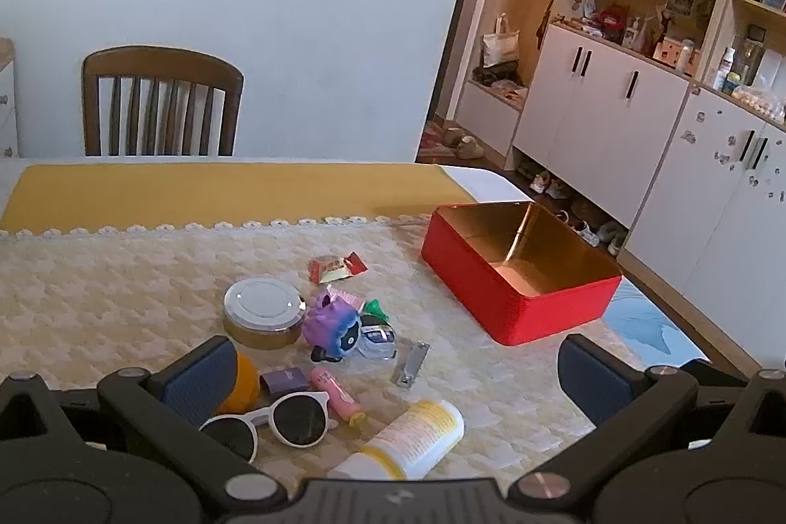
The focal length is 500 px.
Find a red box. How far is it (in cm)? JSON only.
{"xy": [516, 256], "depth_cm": 68.7}
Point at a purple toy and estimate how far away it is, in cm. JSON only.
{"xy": [331, 323], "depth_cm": 40.6}
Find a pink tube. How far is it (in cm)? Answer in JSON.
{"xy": [342, 404], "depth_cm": 37.1}
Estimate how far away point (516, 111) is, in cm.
295.6
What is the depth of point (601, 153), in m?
2.398
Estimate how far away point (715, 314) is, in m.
1.851
